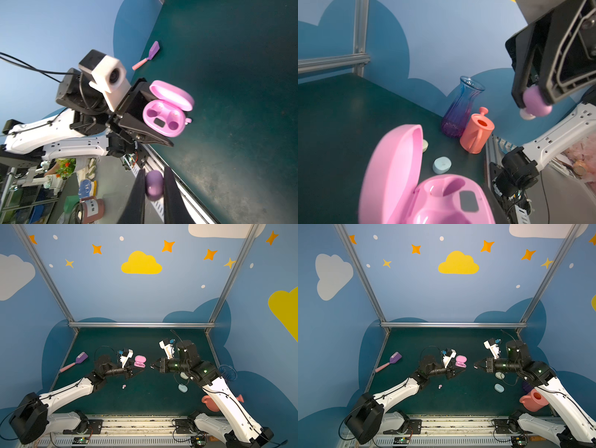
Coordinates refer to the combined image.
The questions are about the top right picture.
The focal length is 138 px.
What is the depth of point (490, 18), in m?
0.52
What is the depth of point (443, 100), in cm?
69.7
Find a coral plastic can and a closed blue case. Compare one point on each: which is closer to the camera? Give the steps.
Coral plastic can: at (477, 133), depth: about 49.6 cm
Closed blue case: at (441, 165), depth: about 41.3 cm
Comparison: 41.3 < 49.6
Closer: closed blue case
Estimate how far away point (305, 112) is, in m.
0.41
